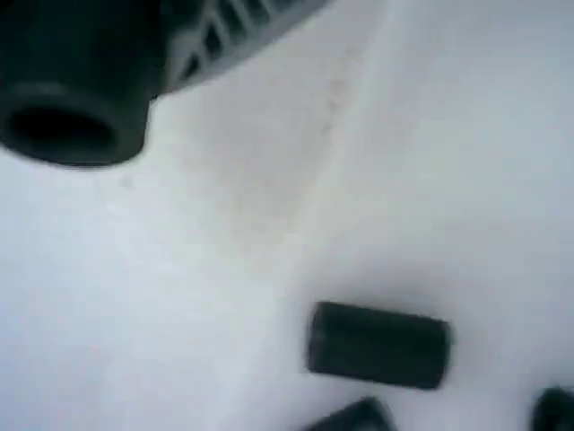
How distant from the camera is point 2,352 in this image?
0.585 feet

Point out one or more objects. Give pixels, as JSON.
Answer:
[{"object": "held sleeve", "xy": [73, 102]}]

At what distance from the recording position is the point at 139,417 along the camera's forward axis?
17.5 cm
